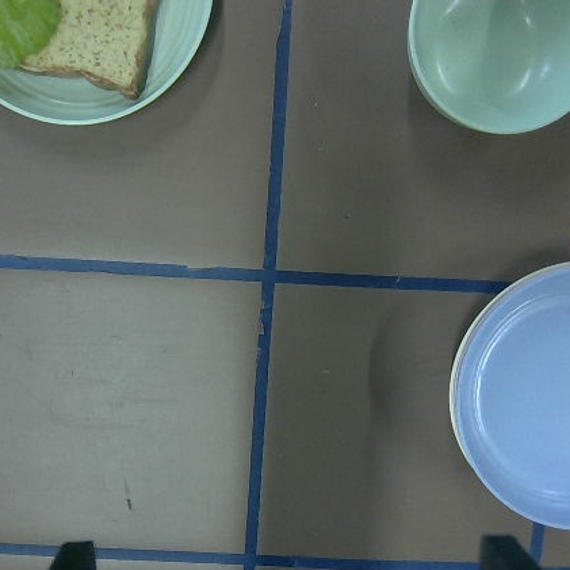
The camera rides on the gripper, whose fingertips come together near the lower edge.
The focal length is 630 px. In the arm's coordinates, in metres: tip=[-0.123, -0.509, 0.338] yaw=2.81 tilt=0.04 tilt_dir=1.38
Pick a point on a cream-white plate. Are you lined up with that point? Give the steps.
Cream-white plate: at (52, 100)
Where the gripper would land: (248, 335)
Offset right in the picture: about -0.145 m
Offset up in the picture: about 0.181 m
Picture right, in the arm's axes = (cos(yaw), sin(yaw)) = (cos(2.81), sin(2.81)) = (-0.946, 0.326)
Picture up, in the arm's axes = (-sin(yaw), cos(yaw)) = (-0.326, -0.946)
Move = offset right * picture right + offset up * picture up = -0.145 * (-0.946, 0.326) + 0.181 * (-0.326, -0.946) = (0.078, -0.218) m
Goal = tip + move = (-0.123, -0.509) + (0.078, -0.218) = (-0.045, -0.727) m
Length of the move = sqrt(0.078^2 + (-0.218)^2) = 0.232 m
Lined up (within 0.02 m)? 0.232 >= 0.02, so no
